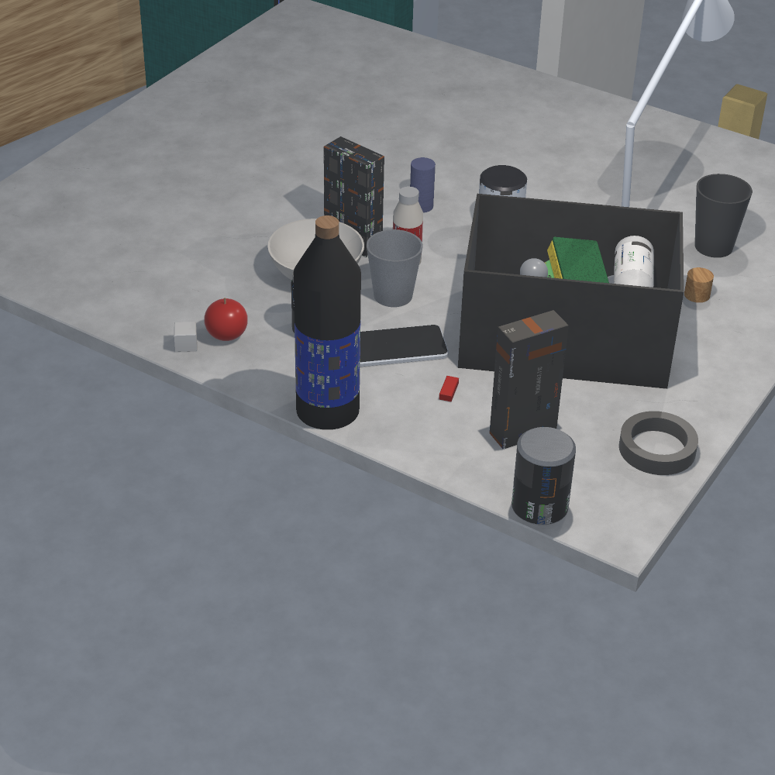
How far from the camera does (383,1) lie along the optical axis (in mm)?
3672

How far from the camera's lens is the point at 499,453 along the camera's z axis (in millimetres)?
2168

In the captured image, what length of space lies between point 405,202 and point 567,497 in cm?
60.2

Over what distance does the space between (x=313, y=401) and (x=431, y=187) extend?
1.880ft

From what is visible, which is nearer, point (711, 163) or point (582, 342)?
point (582, 342)

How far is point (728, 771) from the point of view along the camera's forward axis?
278.7 centimetres

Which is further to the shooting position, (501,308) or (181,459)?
(181,459)

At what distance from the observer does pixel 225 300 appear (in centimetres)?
231.5

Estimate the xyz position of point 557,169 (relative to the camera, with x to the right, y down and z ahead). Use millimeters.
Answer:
(290, -372, 2734)

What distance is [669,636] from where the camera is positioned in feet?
9.924

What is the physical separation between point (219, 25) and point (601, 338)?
2.062 m

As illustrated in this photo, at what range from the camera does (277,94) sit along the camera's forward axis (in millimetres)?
2911

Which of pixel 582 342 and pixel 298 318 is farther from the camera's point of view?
pixel 582 342

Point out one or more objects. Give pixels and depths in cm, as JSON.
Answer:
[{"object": "cube", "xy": [185, 336], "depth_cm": 230.8}, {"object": "cylinder", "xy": [423, 181], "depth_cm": 258.4}]

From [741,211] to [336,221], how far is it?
0.759 metres

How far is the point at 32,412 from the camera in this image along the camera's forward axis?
3486 mm

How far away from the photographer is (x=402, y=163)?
8.980 ft

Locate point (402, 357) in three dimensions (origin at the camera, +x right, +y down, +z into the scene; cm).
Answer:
(2.2, -4.3, 231.2)
